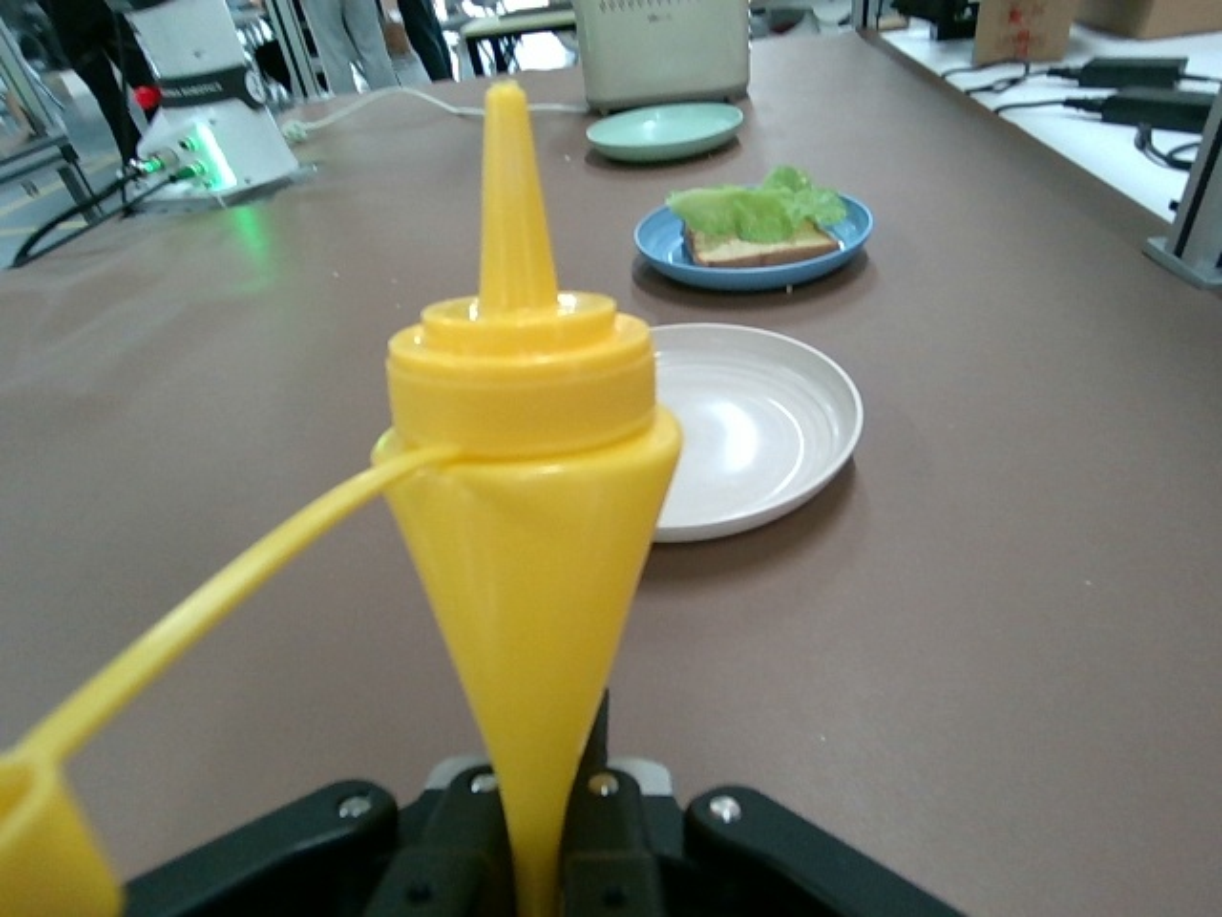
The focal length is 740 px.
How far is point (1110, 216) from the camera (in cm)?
61.2
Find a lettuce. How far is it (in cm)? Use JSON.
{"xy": [766, 214], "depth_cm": 60.4}
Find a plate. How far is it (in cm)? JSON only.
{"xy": [766, 409], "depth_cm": 43.4}
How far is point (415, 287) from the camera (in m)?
0.665
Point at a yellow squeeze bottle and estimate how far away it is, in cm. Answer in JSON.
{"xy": [527, 533], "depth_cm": 9.9}
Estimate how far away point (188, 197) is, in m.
0.986
